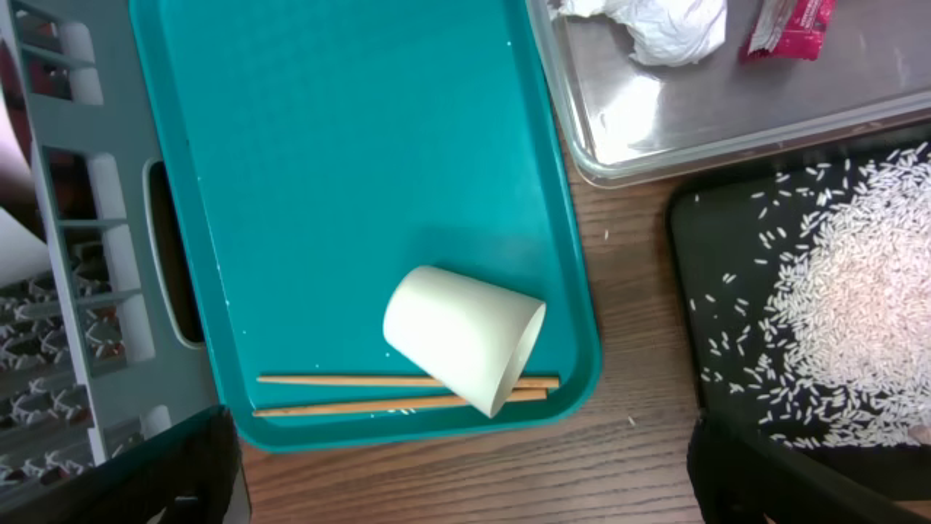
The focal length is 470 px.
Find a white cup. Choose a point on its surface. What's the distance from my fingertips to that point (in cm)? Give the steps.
Where the fingertips would meet: at (460, 433), depth ~ 9.5 cm
White cup: at (463, 325), depth ~ 26.8 cm
Forward = object depth - fingertip depth = 26.8 - 9.5 = 17.3 cm
Right of the fingertips ~ 0.1 cm
Down from the fingertips ~ 0.2 cm
Distance = sqrt(forward**2 + right**2 + down**2) = sqrt(17.3**2 + 0.1**2 + 0.2**2) = 17.3 cm
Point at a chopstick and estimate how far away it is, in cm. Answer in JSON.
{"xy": [521, 395], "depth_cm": 32.3}
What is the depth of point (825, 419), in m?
0.278
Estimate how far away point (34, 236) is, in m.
0.295
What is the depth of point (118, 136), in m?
0.350
